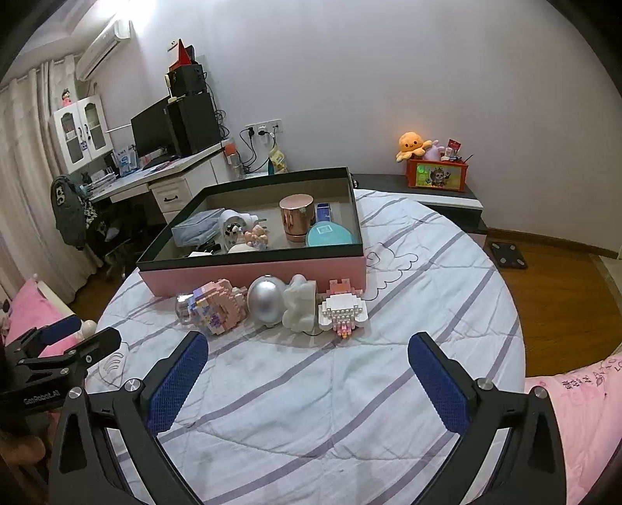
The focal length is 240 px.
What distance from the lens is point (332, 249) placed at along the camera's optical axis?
0.710 ft

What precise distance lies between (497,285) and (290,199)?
0.28m

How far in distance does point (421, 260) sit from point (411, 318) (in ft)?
0.29

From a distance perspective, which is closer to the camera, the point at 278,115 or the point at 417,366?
the point at 417,366

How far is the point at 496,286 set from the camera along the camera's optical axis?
8.21 inches

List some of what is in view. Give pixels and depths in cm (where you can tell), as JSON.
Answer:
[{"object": "pink blanket", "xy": [583, 420]}, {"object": "rose-gold cylinder", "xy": [296, 218], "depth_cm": 30.1}, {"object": "teal oval case", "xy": [329, 235], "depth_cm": 26.5}, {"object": "bed", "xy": [350, 408], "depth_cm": 15.4}]

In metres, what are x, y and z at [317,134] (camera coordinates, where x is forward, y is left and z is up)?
(1.281, -0.063, 0.785)

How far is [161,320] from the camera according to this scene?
25.0 cm

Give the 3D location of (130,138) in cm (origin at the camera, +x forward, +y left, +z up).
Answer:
(153.2, 162.7, 118.8)

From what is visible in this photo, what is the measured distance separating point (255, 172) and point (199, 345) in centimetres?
160.8

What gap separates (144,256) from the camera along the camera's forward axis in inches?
10.75

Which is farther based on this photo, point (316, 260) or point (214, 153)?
point (214, 153)

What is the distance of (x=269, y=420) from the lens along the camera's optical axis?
6.06 inches

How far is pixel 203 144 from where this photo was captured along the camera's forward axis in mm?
1216

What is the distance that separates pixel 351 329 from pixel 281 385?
0.08 m

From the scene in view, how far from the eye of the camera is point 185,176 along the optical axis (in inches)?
42.23

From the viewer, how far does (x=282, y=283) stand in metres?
0.22

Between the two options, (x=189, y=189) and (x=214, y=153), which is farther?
(x=214, y=153)
